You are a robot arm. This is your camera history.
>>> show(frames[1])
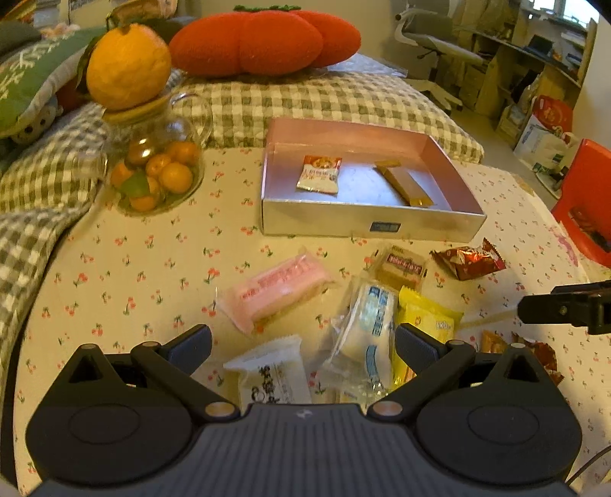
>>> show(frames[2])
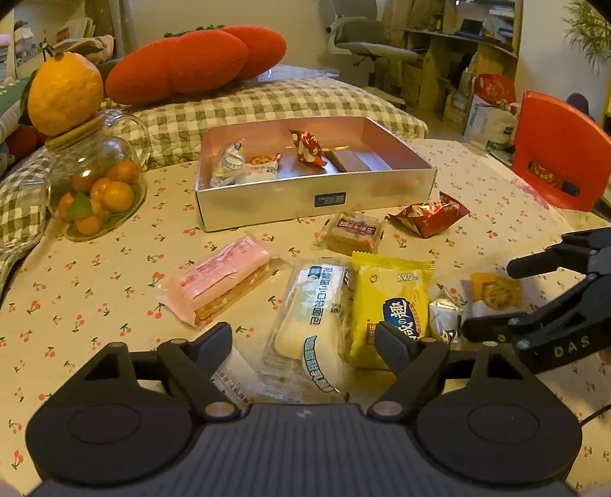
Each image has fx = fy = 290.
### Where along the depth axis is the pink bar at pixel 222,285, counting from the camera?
7.6 in

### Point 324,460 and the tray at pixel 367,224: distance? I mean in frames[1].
10.1 in

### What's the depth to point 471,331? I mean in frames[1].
9.1 in

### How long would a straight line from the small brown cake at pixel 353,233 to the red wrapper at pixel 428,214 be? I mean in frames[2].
3.2 in

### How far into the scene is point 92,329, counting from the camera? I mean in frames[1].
8.1 in

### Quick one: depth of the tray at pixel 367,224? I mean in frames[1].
11.1 in

